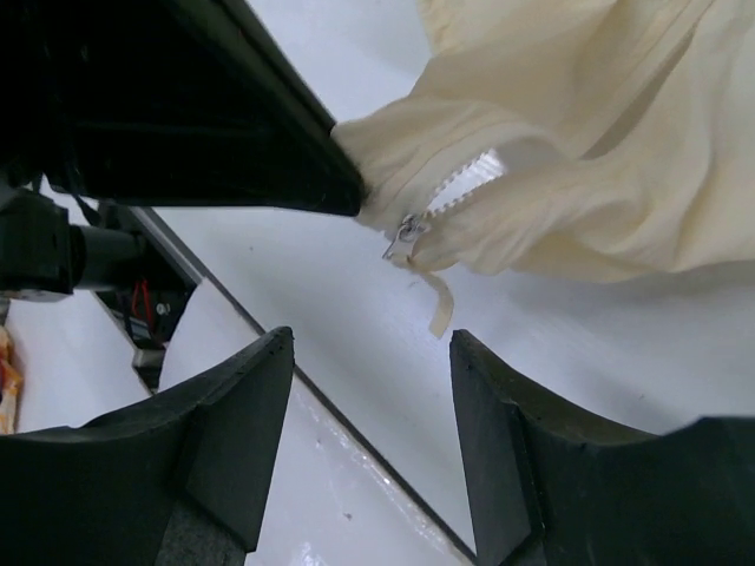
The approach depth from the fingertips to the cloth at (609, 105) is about 12.9 centimeters.
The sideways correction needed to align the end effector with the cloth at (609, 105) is 11.3 centimeters to the right.
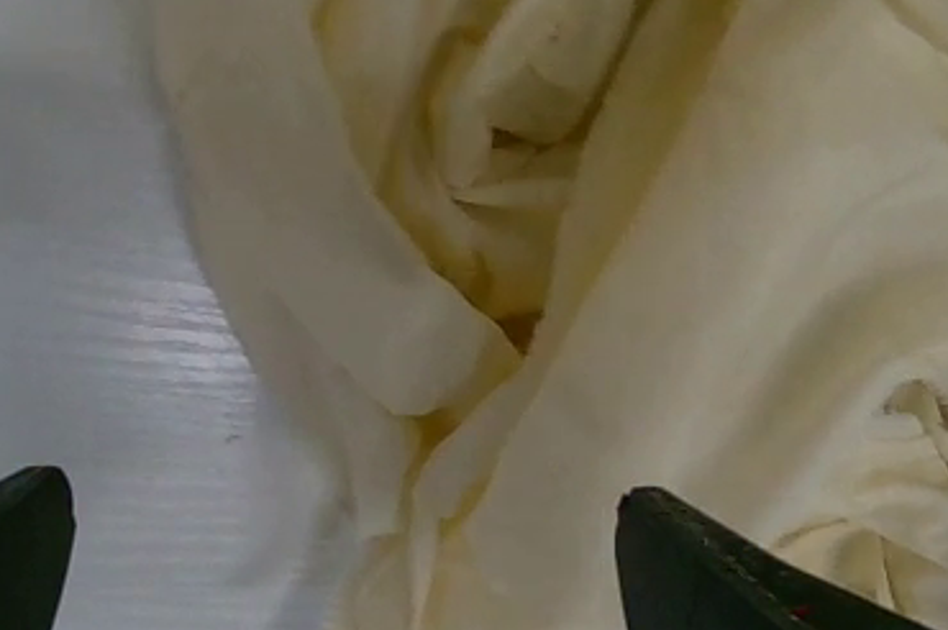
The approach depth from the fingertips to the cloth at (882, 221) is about 7.2 centimeters.
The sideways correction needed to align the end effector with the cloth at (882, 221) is 10.7 centimeters to the right.
